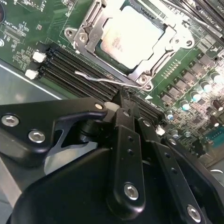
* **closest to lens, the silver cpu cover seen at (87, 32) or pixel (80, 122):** pixel (80, 122)
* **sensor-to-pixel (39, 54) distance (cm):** 16.4
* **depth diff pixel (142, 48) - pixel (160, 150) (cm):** 7.1
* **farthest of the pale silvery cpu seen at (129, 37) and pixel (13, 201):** pale silvery cpu seen at (129, 37)
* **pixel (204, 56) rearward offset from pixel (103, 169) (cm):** 9.1
